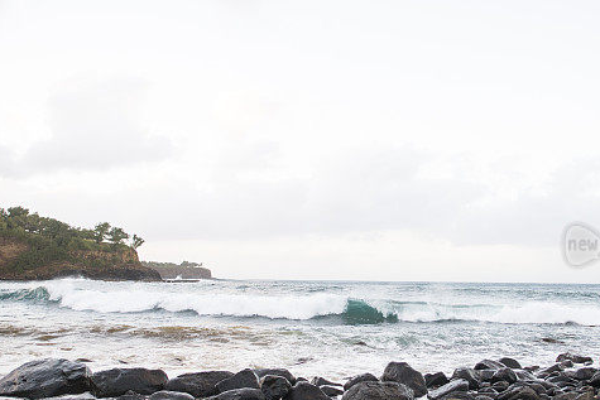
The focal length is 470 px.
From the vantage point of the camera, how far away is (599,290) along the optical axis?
5333 cm

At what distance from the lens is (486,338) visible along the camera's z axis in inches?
552

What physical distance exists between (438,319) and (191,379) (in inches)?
647

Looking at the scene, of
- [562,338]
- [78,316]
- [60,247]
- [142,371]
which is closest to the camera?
[142,371]

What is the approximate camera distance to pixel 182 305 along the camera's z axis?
76.5ft

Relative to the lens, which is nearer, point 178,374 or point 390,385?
point 390,385

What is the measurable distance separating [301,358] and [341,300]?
11938 mm

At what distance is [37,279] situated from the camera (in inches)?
2855

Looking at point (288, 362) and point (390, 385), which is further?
point (288, 362)

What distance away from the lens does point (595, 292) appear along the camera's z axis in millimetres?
49292

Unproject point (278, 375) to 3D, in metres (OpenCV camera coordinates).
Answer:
(-0.34, 2.94, 7.65)

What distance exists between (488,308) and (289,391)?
19.7 meters

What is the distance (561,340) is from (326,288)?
33633 millimetres

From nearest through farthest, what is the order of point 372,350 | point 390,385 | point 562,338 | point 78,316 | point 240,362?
1. point 390,385
2. point 240,362
3. point 372,350
4. point 562,338
5. point 78,316

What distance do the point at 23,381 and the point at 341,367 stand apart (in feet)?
18.2

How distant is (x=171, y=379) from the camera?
7817mm

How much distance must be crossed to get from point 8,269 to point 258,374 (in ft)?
267

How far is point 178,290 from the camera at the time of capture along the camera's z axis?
89.0ft

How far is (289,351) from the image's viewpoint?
11.4 meters

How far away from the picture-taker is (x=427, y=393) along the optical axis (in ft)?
24.1

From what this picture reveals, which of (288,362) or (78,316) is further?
(78,316)

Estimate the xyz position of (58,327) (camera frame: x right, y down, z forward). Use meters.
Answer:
(-7.39, 4.03, 15.02)

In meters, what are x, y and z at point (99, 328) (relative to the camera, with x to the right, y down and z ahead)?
(-6.14, 4.06, 14.89)
